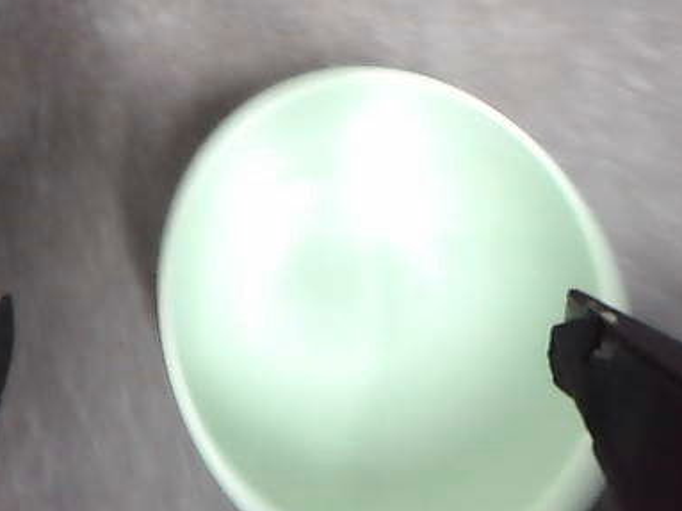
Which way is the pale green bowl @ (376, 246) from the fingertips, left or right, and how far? right: 31 millimeters
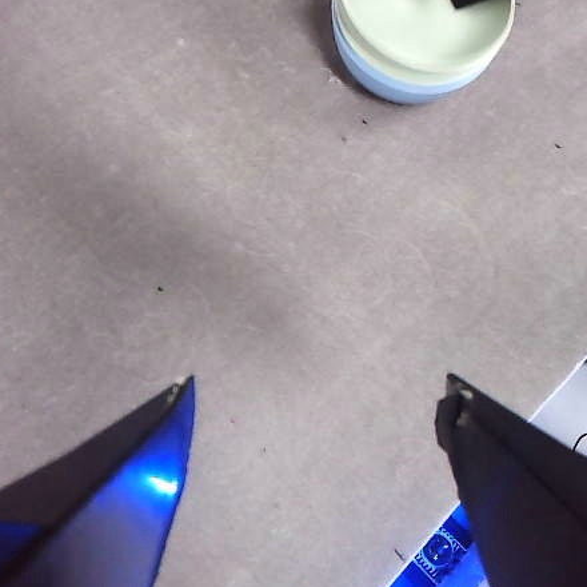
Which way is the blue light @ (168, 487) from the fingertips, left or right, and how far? left: 28 millimeters
